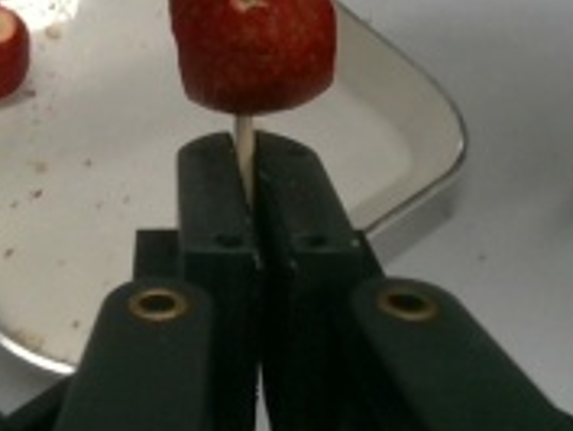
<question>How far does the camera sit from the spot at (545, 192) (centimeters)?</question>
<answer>~23 centimeters</answer>
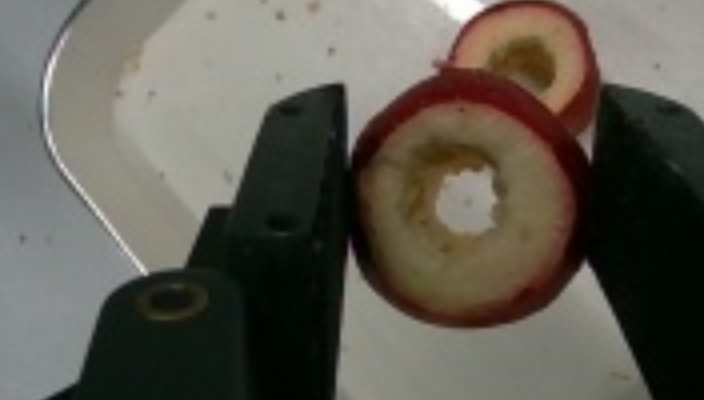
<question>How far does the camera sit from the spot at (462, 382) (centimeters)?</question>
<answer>~17 centimeters</answer>
